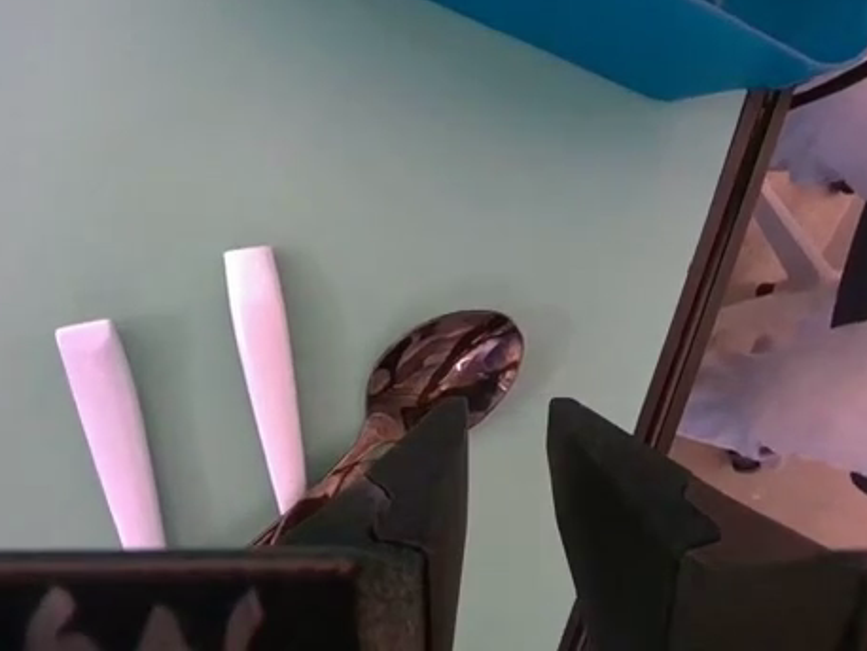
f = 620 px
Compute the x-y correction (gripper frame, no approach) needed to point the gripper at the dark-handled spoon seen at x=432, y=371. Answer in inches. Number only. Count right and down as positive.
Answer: [-0.7, 1.0]
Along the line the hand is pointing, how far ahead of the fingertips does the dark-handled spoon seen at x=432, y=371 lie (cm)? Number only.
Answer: 7.6
